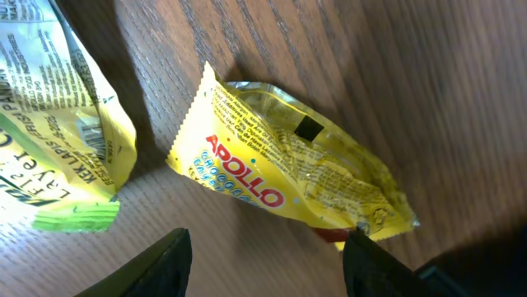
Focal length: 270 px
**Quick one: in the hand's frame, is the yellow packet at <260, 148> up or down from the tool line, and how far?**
Up 1.2 inches

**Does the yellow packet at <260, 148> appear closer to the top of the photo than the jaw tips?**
Yes

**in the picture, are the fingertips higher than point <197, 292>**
Yes

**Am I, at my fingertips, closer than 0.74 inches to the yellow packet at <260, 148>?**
No

